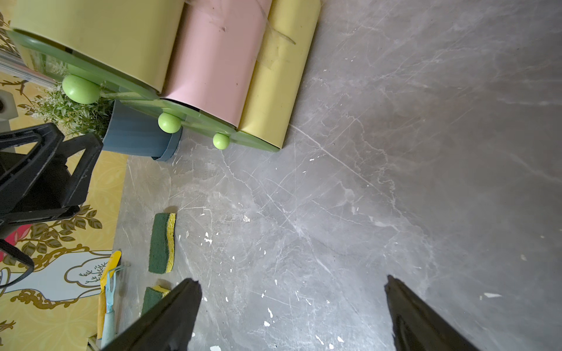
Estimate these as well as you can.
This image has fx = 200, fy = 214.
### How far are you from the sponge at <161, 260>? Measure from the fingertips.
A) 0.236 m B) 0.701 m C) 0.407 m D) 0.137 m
C

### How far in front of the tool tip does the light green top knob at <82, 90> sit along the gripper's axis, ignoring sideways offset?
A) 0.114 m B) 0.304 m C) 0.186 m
A

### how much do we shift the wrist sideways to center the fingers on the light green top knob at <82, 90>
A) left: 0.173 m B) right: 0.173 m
A

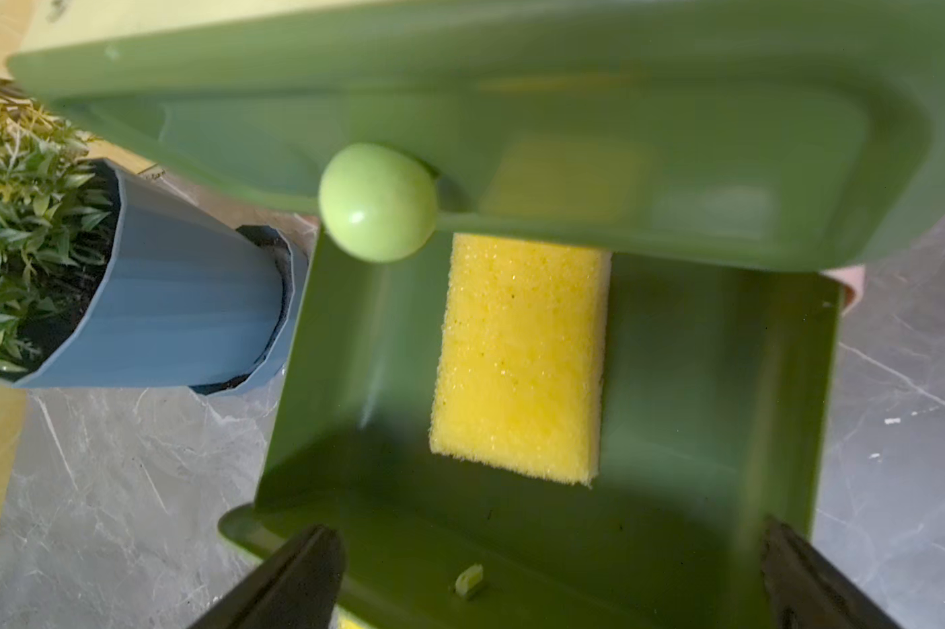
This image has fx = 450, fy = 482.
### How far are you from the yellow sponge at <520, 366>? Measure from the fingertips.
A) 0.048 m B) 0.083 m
B

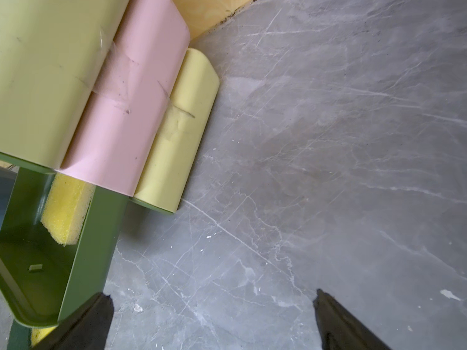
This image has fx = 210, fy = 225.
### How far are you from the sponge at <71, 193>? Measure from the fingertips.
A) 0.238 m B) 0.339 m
A

